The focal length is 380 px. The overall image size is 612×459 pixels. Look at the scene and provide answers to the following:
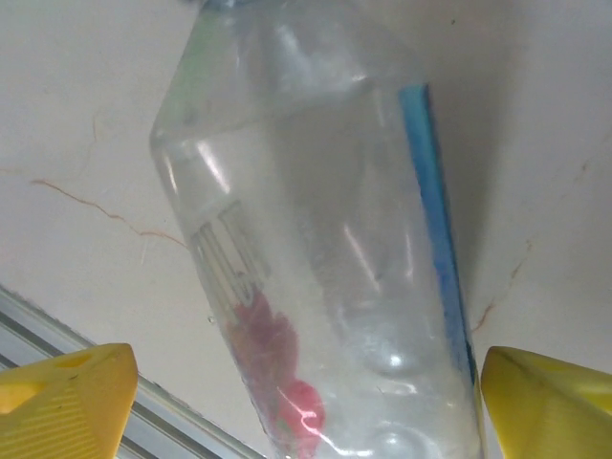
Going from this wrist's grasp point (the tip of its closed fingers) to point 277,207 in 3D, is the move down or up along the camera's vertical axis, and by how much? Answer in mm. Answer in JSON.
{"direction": "up", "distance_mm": 41}

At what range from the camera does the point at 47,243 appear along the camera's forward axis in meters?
0.157

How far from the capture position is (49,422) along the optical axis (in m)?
0.065

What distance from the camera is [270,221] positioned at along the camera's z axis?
120 millimetres

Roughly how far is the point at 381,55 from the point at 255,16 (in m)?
0.036

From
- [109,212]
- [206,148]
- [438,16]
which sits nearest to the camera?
[438,16]

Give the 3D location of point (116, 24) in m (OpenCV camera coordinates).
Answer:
(-0.058, -0.063, 0.115)

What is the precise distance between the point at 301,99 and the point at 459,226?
0.059 metres

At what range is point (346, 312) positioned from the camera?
0.124 meters

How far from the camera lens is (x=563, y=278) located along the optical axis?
11.0 cm

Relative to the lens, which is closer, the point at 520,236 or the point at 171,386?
the point at 520,236

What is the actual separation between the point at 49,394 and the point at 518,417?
0.094 metres

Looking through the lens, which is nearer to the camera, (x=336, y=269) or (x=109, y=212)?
(x=336, y=269)

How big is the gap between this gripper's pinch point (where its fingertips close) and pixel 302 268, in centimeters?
3.6

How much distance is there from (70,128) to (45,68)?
2.0 cm

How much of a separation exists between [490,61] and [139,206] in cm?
12.1

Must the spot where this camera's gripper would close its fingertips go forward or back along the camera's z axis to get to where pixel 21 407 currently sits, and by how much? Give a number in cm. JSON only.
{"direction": "back", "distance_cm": 3.1}

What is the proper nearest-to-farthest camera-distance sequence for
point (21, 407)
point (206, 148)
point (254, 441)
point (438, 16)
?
point (21, 407)
point (438, 16)
point (206, 148)
point (254, 441)

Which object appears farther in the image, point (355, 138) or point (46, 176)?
point (46, 176)

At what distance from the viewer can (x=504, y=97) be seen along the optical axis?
97 mm

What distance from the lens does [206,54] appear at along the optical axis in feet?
0.363

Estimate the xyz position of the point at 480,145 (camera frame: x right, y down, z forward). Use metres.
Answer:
(0.048, -0.023, 0.103)

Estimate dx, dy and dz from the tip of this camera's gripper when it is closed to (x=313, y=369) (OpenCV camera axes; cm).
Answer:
(0.2, 1.6, 4.0)

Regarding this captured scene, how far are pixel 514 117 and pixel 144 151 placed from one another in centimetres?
11.4

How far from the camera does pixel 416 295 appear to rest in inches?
4.61

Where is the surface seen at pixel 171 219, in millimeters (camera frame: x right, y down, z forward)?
(-48, -4, 136)

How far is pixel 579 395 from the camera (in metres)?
0.067
